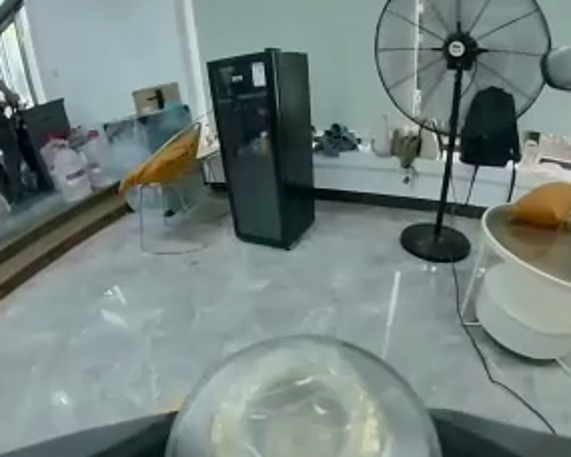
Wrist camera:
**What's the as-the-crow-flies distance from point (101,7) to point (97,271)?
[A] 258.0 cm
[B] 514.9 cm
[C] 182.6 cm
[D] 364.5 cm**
A

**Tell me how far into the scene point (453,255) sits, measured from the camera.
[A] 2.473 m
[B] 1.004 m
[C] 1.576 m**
C

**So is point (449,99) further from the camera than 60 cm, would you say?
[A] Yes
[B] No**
A

